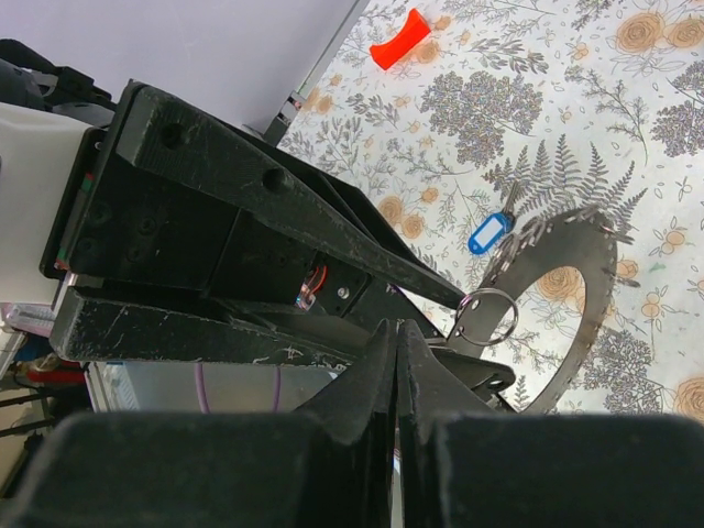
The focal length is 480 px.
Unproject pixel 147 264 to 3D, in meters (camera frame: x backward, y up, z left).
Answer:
(-0.163, 0.000, 0.066)

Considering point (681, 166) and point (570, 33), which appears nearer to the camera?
point (681, 166)

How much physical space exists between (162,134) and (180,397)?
68.9 cm

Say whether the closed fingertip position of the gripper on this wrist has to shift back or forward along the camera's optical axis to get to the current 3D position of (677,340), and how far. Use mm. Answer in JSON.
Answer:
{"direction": "forward", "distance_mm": 190}

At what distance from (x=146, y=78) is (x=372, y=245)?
651 mm

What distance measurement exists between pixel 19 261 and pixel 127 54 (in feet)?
2.01

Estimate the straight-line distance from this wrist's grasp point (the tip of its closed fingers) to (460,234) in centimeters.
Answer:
35.6

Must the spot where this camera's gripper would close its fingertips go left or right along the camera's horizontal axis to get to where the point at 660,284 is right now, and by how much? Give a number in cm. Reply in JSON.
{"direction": "right", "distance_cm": 23.1}

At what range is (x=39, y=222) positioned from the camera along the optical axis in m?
0.15

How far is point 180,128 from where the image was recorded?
0.462 ft

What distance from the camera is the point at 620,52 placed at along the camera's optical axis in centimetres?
41.7

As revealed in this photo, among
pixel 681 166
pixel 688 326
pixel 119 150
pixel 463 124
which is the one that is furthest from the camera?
pixel 463 124

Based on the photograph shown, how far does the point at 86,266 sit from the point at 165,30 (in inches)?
24.65

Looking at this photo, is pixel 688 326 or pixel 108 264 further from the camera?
pixel 688 326

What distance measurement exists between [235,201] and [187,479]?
0.13 metres

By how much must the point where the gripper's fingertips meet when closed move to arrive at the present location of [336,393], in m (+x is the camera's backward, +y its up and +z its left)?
(0.060, -0.004, 0.017)

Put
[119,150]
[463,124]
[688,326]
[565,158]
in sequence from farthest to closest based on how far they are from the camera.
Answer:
[463,124]
[565,158]
[688,326]
[119,150]

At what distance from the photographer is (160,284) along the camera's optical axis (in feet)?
0.55

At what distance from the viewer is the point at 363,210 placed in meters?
0.21

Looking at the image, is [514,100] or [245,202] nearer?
[245,202]

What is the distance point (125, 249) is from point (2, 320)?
4.375 ft

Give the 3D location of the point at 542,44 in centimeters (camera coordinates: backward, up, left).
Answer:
(-47.2, 22.6, -19.7)

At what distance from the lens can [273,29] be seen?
735 millimetres

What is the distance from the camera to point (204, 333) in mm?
161

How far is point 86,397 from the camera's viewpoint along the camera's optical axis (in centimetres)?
246.3

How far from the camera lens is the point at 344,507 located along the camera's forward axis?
47 mm

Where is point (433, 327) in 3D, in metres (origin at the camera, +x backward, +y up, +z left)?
(-0.481, -0.065, -0.085)
